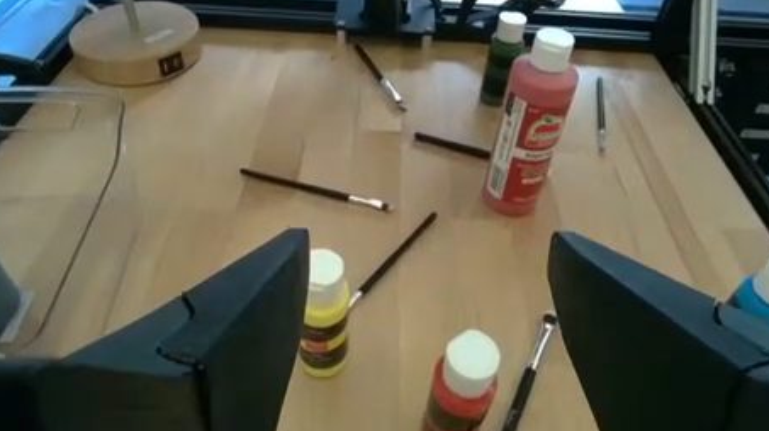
Spin the picture a full turn in its own plane. Which side of the cap at (471,358) is the yellow bottle at (325,340) on then, right or left?
Answer: left
If the image were mirrored left-to-right, which side would the red bottle at (544,78) be on relative to the yellow bottle at (325,340), right or left?
Answer: left
Which direction in the camera image, left or right, would you advise sending the gripper so it ends up nearer the red bottle at (544,78)?
Answer: right
